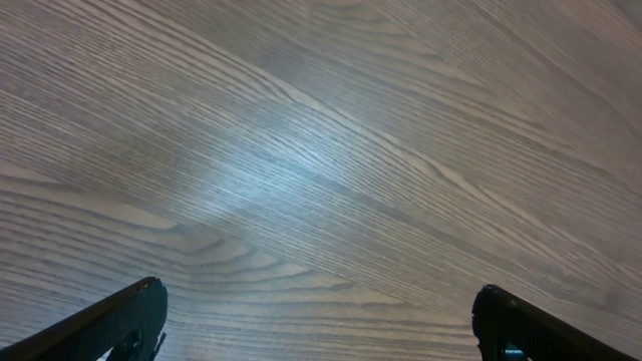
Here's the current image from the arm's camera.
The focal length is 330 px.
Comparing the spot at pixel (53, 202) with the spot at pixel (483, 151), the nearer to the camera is the spot at pixel (53, 202).
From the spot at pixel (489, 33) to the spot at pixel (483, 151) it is 152 mm.
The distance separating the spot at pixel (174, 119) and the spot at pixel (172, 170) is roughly 45 mm.
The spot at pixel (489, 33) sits 412 mm from the camera.
